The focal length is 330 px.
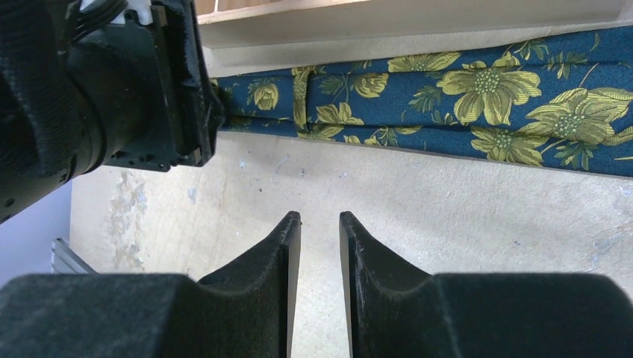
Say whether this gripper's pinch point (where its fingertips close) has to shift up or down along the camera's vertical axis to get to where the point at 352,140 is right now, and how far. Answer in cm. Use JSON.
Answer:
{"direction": "up", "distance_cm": 4.6}

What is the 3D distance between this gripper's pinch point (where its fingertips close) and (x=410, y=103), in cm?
9.7

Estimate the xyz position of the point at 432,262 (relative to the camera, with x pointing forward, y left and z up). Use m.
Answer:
(0.205, -0.070, -0.050)

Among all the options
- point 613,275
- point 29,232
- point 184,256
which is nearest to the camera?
point 613,275

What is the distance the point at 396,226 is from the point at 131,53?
0.184 meters

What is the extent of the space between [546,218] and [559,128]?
0.047 m

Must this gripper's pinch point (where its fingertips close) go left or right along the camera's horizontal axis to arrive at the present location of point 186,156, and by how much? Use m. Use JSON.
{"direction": "left", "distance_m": 0.082}

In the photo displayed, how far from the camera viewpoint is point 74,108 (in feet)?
0.382

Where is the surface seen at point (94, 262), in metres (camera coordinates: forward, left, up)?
(0.506, 0.360, -0.124)

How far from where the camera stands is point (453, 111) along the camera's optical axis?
18.1 cm

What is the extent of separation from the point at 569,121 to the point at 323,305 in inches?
7.87

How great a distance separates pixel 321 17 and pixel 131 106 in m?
0.120

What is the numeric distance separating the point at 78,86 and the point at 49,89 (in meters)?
0.051

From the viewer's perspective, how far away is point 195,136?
201 millimetres

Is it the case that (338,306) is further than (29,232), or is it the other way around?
(29,232)

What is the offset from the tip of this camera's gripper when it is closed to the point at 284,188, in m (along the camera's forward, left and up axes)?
(0.124, 0.030, 0.012)

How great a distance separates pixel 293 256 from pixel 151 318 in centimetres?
9.2

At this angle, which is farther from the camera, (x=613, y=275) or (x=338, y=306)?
(x=338, y=306)

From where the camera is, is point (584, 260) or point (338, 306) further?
point (338, 306)

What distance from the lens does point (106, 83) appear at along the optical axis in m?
0.151

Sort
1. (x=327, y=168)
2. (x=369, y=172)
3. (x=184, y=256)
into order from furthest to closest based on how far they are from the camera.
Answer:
(x=184, y=256), (x=327, y=168), (x=369, y=172)

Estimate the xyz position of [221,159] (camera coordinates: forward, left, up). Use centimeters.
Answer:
(32.0, 10.0, 2.5)

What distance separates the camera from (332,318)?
0.822 feet

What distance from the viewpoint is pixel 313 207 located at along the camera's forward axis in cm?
25.7

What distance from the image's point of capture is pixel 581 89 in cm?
15.2

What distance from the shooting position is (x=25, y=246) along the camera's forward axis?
56.7 cm

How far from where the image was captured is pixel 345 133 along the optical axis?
231 millimetres
